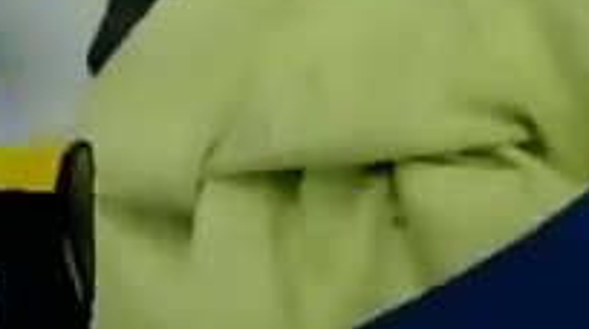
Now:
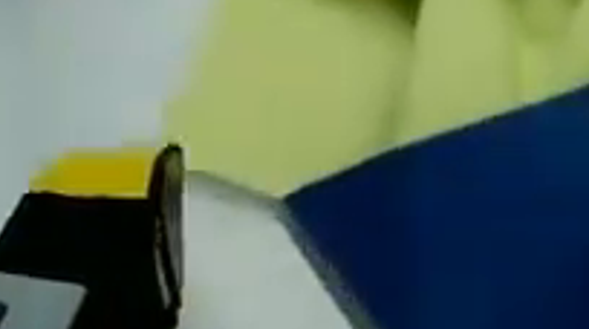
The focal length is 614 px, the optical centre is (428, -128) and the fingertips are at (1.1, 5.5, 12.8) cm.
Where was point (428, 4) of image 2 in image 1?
[194, 252]
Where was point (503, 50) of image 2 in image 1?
[275, 291]
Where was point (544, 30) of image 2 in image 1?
[319, 259]
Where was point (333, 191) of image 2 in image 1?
out of view
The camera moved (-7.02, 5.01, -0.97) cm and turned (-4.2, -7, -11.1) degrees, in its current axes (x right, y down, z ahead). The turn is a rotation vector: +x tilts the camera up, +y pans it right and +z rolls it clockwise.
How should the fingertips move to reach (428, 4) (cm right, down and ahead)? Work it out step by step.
Match in image 1: (194, 252)
Lens distortion: too large to triangulate
Estimated depth ≈ 17.7 cm
Right of the camera = (x - centre x) * depth / focal length = (428 - 428) * 17.7 / 614 = 0.0 cm
Down from the camera = (y - centre y) * depth / focal length = (4 - (-128)) * 17.7 / 614 = 3.8 cm
From the fingertips = (right, down, depth) - fingertips = (0.0, 3.8, 17.7) - (1.1, 5.5, 12.8) = (-1.1, -1.7, 4.9) cm
Between the fingers? no
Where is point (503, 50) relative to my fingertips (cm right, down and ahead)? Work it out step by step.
Match in image 1: (275, 291)
Lens distortion: too large to triangulate
Estimated depth ≈ 16.9 cm
Right of the camera ≈ 2.1 cm
Down from the camera ≈ 5.1 cm
From the fingertips = (right, down, depth) - fingertips = (2.1, 5.1, 16.9) - (1.1, 5.5, 12.8) = (1.0, -0.4, 4.1) cm
Between the fingers? no
